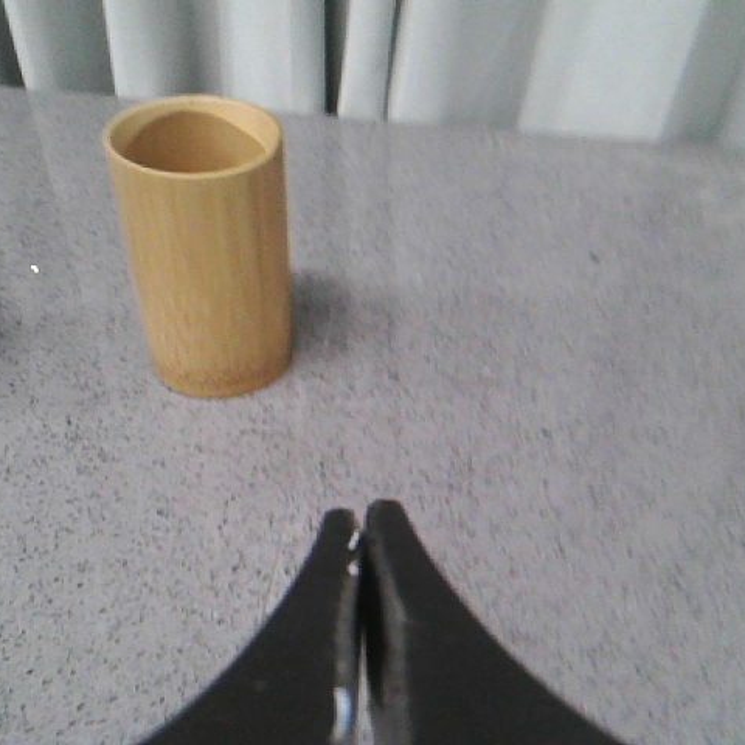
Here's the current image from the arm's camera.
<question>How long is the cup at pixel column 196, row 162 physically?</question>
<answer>Roughly 149mm.</answer>
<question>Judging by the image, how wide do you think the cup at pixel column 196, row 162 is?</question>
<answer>75mm wide.</answer>
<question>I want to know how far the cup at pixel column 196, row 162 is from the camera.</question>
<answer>Around 389mm.</answer>
